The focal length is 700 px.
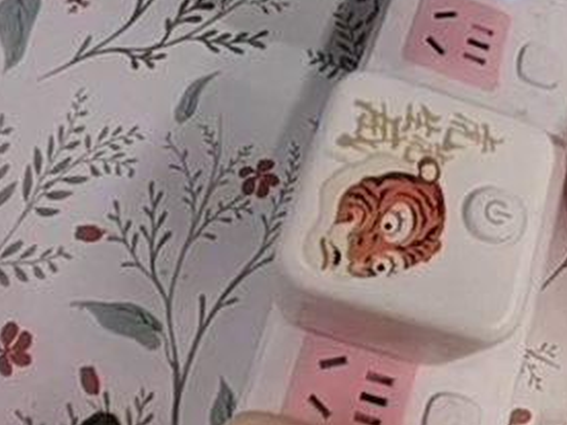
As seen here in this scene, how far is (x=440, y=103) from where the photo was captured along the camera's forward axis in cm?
15.9

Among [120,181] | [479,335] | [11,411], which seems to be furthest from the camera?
[120,181]

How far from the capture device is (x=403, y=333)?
160mm

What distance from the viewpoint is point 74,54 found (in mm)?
254

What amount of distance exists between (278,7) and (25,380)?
0.545ft

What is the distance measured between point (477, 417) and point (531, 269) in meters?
0.067

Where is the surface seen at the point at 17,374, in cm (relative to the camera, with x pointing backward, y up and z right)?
(-22.2, -5.6, -9.0)

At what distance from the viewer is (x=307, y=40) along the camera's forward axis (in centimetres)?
26.2

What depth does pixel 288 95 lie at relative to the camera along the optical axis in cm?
25.5

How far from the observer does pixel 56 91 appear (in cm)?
25.0

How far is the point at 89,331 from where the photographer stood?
0.228 m

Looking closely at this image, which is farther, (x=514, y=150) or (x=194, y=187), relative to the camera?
(x=194, y=187)

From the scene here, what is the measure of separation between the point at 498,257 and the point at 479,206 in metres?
0.012

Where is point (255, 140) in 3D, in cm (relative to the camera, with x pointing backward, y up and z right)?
(-24.9, 2.5, -1.0)

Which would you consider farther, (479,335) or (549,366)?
(549,366)

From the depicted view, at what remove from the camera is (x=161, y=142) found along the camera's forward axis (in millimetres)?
247

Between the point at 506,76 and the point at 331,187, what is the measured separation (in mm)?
108

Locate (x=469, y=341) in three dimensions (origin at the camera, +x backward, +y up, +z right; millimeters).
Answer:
(-148, -29, 40)

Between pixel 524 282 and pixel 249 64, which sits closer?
pixel 524 282

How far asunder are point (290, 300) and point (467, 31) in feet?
0.411

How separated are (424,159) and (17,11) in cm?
18.5

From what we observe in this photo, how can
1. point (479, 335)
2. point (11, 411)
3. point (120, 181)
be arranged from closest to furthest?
1. point (479, 335)
2. point (11, 411)
3. point (120, 181)

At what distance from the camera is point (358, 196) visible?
152 millimetres
